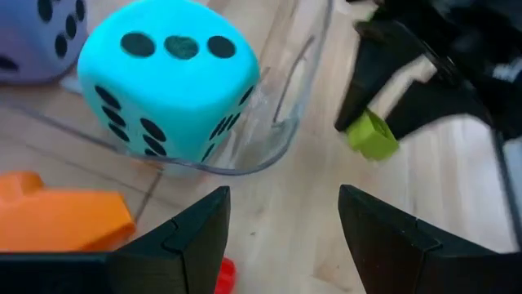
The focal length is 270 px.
**Suppose the lime green brick seen at [372, 141] gets flicked horizontally so it crosses the whole picture before leaving. Does it go left or right?**
Left.

**Discarding the one that sits lower in the picture, which of the lime green brick seen at [372, 141] or the teal die seen at [169, 68] is kept?**
The teal die.

**Would the teal die seen at [169, 68] have to shift left in the image to move horizontally toward the lime green brick seen at [372, 141]?**
No.

**Which side of the teal die seen at [169, 68], right or left in the camera view, faces away from the purple die seen at [42, 24]?**
Right.

